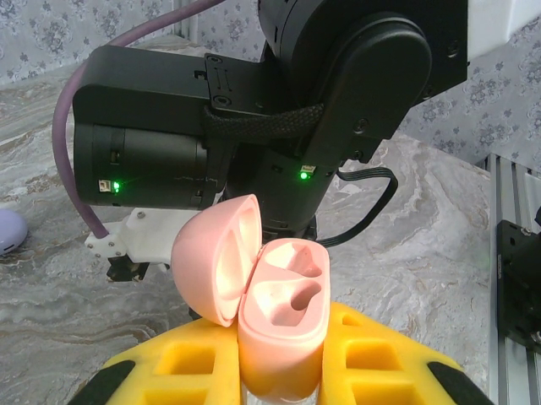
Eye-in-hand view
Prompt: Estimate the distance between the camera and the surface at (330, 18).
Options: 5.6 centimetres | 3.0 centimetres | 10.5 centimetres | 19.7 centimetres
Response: 10.5 centimetres

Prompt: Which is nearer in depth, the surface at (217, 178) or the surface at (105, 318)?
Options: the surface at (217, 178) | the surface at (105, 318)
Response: the surface at (217, 178)

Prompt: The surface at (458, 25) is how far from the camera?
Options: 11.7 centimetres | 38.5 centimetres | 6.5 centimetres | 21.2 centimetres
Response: 11.7 centimetres

